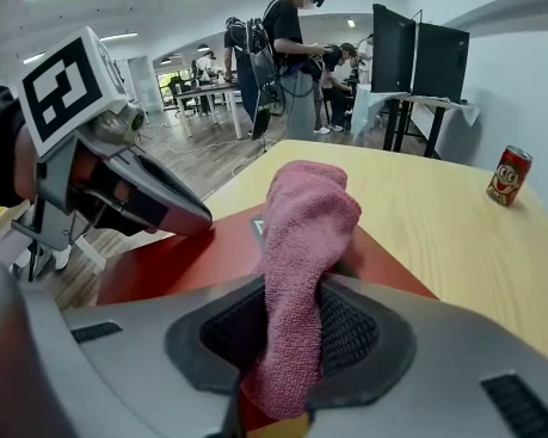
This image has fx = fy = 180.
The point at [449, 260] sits 14.1cm from the camera.
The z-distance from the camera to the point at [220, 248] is 16.4cm.
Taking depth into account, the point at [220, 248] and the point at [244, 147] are 238.2cm apart.
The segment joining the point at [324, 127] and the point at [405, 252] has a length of 272.5cm.
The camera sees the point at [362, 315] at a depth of 6.3cm.
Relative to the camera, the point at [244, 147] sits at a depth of 230.3cm.
